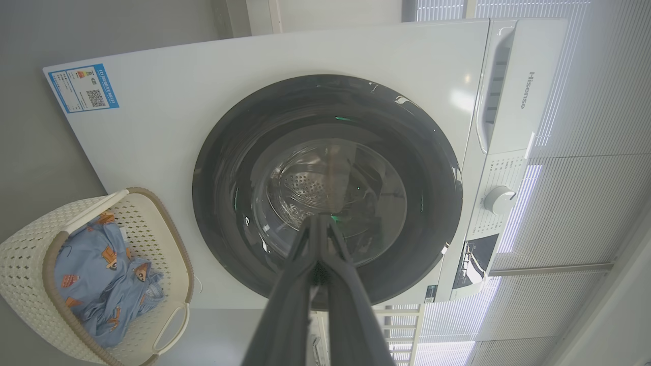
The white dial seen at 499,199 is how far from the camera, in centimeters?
Its depth is about 43.3 cm.
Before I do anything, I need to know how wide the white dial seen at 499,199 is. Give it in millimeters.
The white dial seen at 499,199: about 49 mm.
